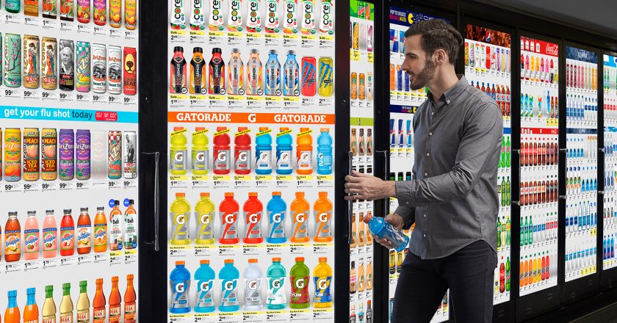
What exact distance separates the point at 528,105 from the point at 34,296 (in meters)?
3.90

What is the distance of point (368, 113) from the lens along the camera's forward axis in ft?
10.5

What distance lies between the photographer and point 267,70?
9.32 ft

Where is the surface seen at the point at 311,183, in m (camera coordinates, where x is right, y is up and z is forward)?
(0.01, -0.12, 2.88)

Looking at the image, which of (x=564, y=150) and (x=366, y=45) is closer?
(x=366, y=45)

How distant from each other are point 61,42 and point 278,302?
5.74ft

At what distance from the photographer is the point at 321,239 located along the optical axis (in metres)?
2.91

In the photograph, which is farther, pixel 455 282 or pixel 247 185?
pixel 247 185

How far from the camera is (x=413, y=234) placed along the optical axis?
2.43m

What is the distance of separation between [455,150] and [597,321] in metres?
3.54

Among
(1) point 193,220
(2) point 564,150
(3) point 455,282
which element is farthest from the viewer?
(2) point 564,150

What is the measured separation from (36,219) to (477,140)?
2.05m

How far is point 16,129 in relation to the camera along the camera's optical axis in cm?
237

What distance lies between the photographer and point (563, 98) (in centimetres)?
467

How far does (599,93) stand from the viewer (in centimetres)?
518

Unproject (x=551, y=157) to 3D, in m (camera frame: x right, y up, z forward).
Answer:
(2.17, 0.04, 4.59)

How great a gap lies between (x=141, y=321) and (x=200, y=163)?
2.80 feet

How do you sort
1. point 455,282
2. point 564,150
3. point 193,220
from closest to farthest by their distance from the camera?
1. point 455,282
2. point 193,220
3. point 564,150

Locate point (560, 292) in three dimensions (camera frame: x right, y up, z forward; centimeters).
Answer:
(229, -119, 467)

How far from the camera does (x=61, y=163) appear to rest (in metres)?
2.47

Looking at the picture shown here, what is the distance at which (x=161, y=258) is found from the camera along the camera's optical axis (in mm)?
2561

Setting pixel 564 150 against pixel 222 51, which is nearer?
pixel 222 51

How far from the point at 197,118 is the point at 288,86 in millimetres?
552
